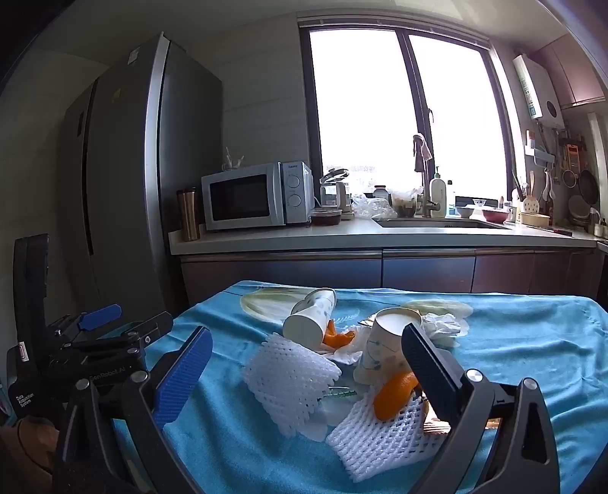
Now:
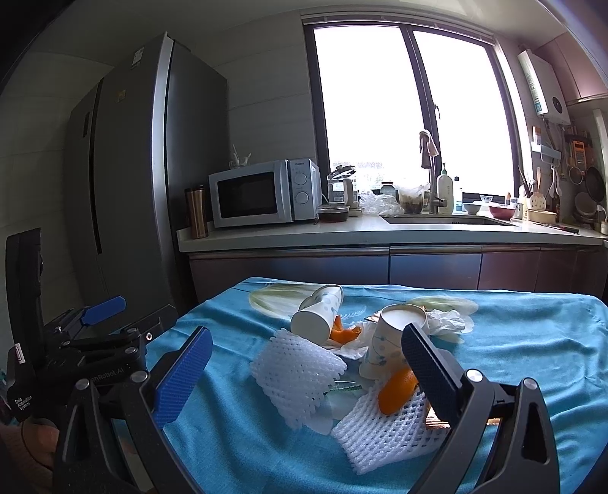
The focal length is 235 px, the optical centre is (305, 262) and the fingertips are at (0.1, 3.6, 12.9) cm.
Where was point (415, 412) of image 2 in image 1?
[411, 418]
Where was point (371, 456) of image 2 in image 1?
[368, 463]
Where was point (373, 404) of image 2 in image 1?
[368, 410]
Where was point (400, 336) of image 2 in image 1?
[399, 338]
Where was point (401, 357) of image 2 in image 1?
[397, 361]
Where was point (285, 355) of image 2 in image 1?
[278, 360]
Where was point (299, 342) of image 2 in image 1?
[291, 347]
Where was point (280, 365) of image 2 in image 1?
[272, 370]
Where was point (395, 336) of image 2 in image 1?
[390, 340]
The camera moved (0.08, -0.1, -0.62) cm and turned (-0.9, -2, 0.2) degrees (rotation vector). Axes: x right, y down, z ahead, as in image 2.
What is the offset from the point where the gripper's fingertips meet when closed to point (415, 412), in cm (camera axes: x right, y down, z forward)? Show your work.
Match in image 1: (411, 418)
Lens distortion: too large to triangulate
Estimated depth ≈ 16.7 cm
Right of the camera ≈ 10.2 cm
Down from the camera ≈ 13.9 cm
From the fingertips = (right, down, depth) − fingertips = (10.2, 13.9, 16.7) − (0.1, 3.6, 12.9) = (10.1, 10.3, 3.8) cm
Between the fingers? no
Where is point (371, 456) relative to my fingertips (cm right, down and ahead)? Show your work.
Match in image 1: (368, 463)
Lens distortion: too large to triangulate
Estimated depth ≈ 12.9 cm
Right of the camera ≈ 5.1 cm
Down from the camera ≈ 14.9 cm
From the fingertips = (right, down, depth) − fingertips = (5.1, 14.9, 12.9) − (0.1, 3.6, 12.9) = (5.0, 11.3, 0.0) cm
Between the fingers? no
